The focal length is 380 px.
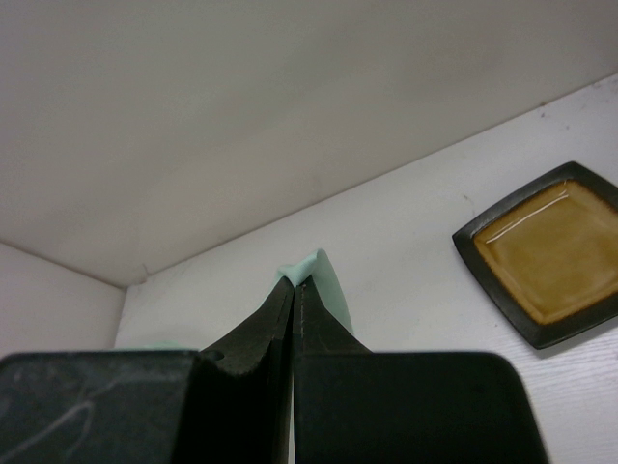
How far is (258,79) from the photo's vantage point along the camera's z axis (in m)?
0.540

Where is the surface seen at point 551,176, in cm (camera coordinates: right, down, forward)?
(33.0, -8.0, 51.8)

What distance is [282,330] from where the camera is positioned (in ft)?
0.301

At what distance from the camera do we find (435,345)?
50.9 cm

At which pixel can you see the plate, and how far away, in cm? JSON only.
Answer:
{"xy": [541, 251], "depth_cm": 49.1}

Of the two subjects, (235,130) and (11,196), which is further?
(11,196)

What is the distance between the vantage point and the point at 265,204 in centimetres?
76.0

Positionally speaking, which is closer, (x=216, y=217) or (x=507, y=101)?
(x=507, y=101)

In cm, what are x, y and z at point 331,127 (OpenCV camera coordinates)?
(3.4, -17.4, 61.8)

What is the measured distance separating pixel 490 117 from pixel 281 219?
1.400 ft

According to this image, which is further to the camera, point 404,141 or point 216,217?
point 216,217

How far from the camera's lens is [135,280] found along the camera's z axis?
95.9cm

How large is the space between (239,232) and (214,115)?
0.300 metres

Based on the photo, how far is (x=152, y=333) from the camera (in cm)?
83.3

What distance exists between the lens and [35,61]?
19.35 inches

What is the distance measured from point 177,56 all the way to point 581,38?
1.823 feet

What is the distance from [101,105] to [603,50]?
2.397 feet

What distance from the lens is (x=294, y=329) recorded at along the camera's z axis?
0.304 feet
